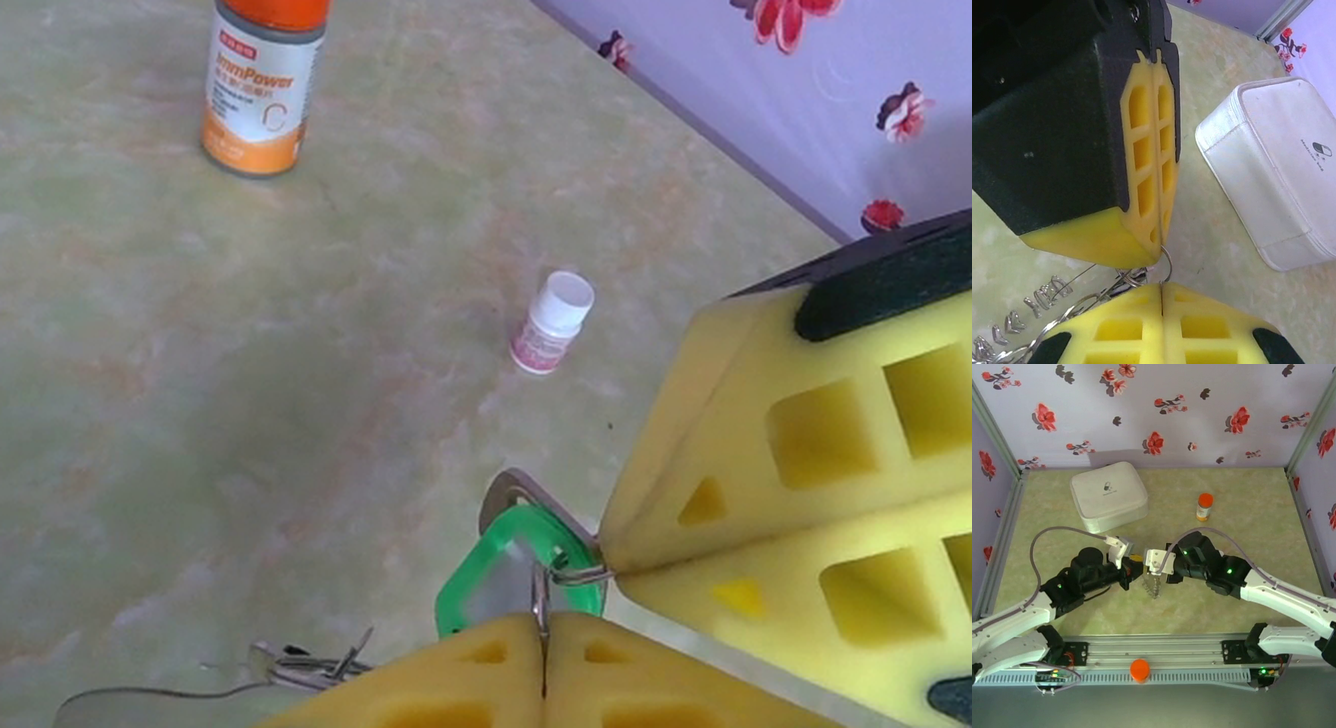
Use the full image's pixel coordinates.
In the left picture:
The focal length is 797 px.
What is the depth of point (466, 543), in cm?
33.6
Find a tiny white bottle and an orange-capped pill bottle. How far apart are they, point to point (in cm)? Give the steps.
Tiny white bottle: pixel (548, 322), depth: about 39.4 cm
Orange-capped pill bottle: pixel (269, 55), depth: about 37.6 cm
Offset across the image: about 18.3 cm
Depth offset = 39.4 - 37.6 = 1.8 cm
Distance = sqrt(offset across the image^2 + depth offset^2) = sqrt(18.3^2 + 1.8^2) = 18.4 cm
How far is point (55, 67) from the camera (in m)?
0.427
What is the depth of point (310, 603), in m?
0.294
